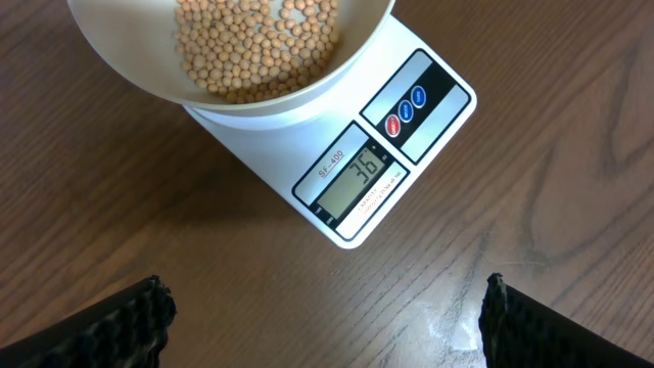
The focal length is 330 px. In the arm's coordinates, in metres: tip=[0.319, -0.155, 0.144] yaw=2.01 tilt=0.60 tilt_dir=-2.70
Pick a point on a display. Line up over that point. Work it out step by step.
Display: at (364, 169)
Spot straight below the gripper: (328, 258)
Gap right in the picture ≈ 0.024 m
Gap up in the picture ≈ 0.064 m
Picture right, in the arm's axes = (cos(yaw), sin(yaw)) = (cos(2.01), sin(2.01)) = (-0.425, 0.905)
Picture up, in the arm's axes = (-sin(yaw), cos(yaw)) = (-0.905, -0.425)
Move = gap right * picture right + gap up * picture up = 0.024 * (-0.425, 0.905) + 0.064 * (-0.905, -0.425) = (-0.068, -0.005) m
Target = tip + move = (0.319, -0.155) + (-0.068, -0.005) = (0.251, -0.160) m
Length of the move = sqrt((-0.068)^2 + (-0.005)^2) = 0.068 m
Lined up to begin with (within 0.02 m)? 0.068 >= 0.02, so no
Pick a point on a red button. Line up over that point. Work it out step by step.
Red button: at (391, 121)
Spot straight below the gripper: (328, 258)
Gap right in the picture ≈ 0.045 m
Gap up in the picture ≈ 0.100 m
Picture right, in the arm's axes = (cos(yaw), sin(yaw)) = (cos(2.01), sin(2.01)) = (-0.425, 0.905)
Picture up, in the arm's axes = (-sin(yaw), cos(yaw)) = (-0.905, -0.425)
Move = gap right * picture right + gap up * picture up = 0.045 * (-0.425, 0.905) + 0.100 * (-0.905, -0.425) = (-0.110, -0.002) m
Target = tip + move = (0.319, -0.155) + (-0.110, -0.002) = (0.209, -0.157) m
Length of the move = sqrt((-0.110)^2 + (-0.002)^2) = 0.110 m
Lined up to begin with (within 0.02 m)? 0.110 >= 0.02, so no
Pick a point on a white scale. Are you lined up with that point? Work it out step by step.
White scale: at (341, 163)
Spot straight below the gripper: (328, 258)
Gap right in the picture ≈ 0.009 m
Gap up in the picture ≈ 0.068 m
Picture right, in the arm's axes = (cos(yaw), sin(yaw)) = (cos(2.01), sin(2.01)) = (-0.425, 0.905)
Picture up, in the arm's axes = (-sin(yaw), cos(yaw)) = (-0.905, -0.425)
Move = gap right * picture right + gap up * picture up = 0.009 * (-0.425, 0.905) + 0.068 * (-0.905, -0.425) = (-0.065, -0.021) m
Target = tip + move = (0.319, -0.155) + (-0.065, -0.021) = (0.254, -0.176) m
Length of the move = sqrt((-0.065)^2 + (-0.021)^2) = 0.068 m
Lined up (within 0.02 m)? 0.068 >= 0.02, so no
